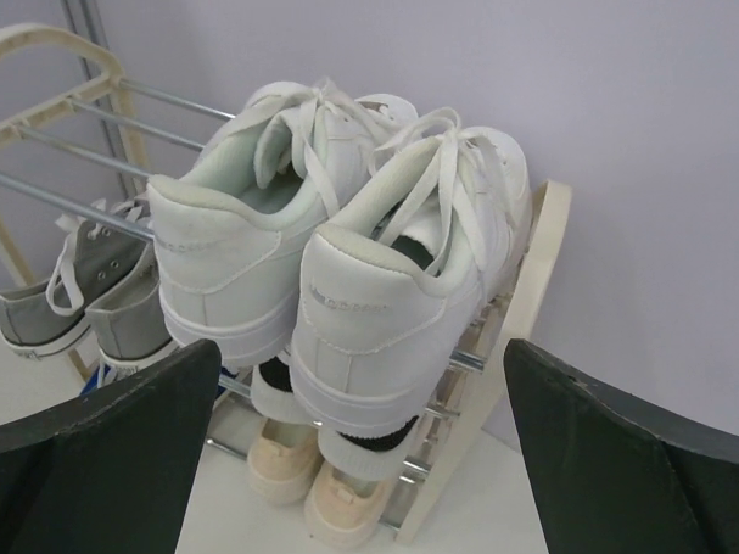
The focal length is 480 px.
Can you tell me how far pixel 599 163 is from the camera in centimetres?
37.7

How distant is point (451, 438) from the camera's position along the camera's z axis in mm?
346

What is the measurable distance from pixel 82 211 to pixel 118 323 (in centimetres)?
9.9

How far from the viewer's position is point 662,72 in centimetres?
32.2

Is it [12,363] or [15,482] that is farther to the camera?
[12,363]

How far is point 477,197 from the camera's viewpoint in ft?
0.77

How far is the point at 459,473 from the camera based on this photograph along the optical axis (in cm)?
60.0

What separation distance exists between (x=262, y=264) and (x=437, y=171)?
0.10 meters

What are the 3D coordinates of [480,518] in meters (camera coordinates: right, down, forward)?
(0.133, 0.290, 0.564)

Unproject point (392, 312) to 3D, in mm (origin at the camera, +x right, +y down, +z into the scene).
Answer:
(9, 14, 184)

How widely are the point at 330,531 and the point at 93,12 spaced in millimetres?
688

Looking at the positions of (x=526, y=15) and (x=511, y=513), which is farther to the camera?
(x=511, y=513)

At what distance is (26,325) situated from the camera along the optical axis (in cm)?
40.3

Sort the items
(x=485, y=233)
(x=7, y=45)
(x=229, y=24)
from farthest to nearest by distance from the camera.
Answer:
(x=229, y=24) > (x=7, y=45) > (x=485, y=233)

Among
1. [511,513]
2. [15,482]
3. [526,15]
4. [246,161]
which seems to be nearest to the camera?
[15,482]

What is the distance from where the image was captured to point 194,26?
0.54m

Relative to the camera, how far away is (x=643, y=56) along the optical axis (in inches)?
12.74

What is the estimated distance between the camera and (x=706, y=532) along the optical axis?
0.06 metres

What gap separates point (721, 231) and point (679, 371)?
0.15m

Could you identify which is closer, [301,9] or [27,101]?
[301,9]

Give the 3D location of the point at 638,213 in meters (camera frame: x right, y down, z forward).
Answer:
(0.217, -0.051, 0.381)

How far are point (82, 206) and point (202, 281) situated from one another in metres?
0.20

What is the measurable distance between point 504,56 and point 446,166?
0.20m
